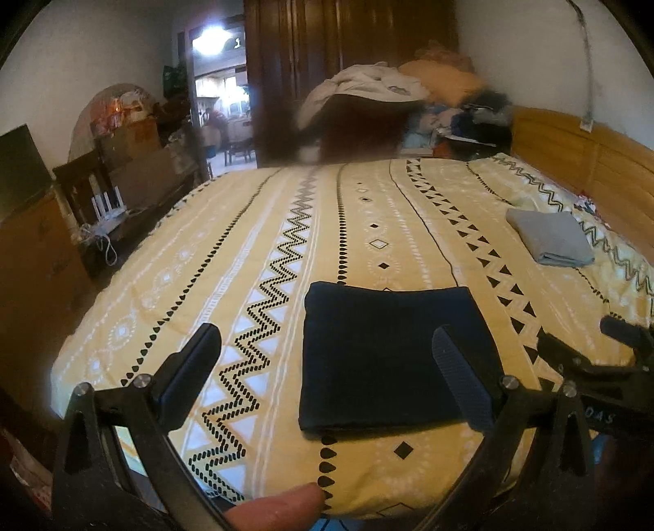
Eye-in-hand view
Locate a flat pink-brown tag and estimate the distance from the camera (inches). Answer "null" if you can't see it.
null
